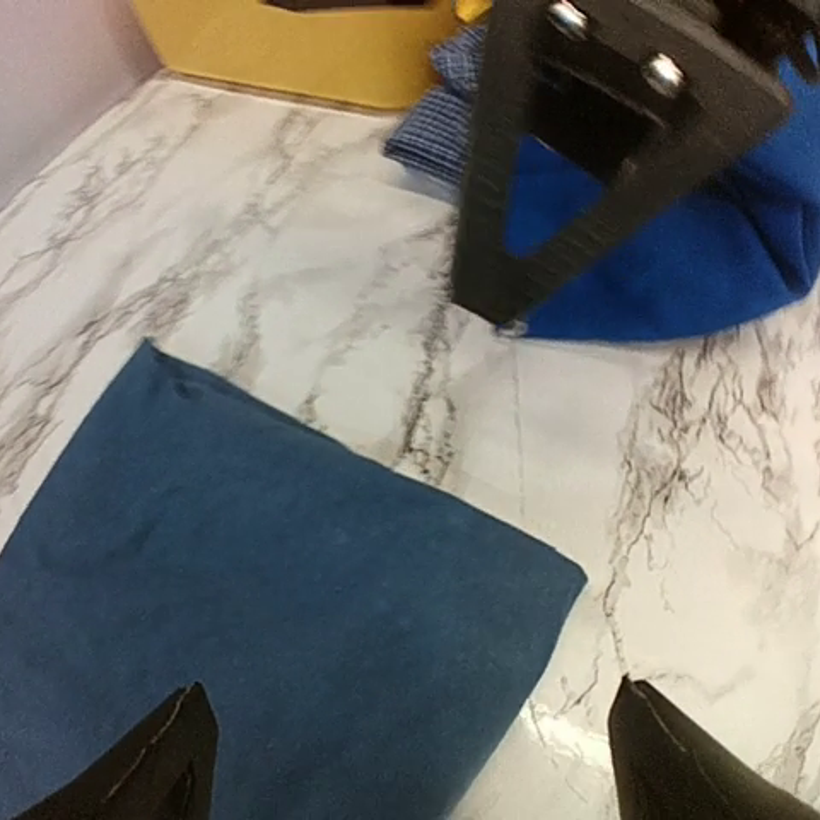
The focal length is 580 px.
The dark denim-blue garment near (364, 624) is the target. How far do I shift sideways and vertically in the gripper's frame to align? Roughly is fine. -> 2 centimetres left, 6 centimetres down
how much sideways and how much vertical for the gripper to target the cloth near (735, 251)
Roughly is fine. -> 16 centimetres right, 6 centimetres up
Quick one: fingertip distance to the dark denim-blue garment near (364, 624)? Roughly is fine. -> 11 centimetres
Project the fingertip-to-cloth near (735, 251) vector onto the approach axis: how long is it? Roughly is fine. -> 19 centimetres
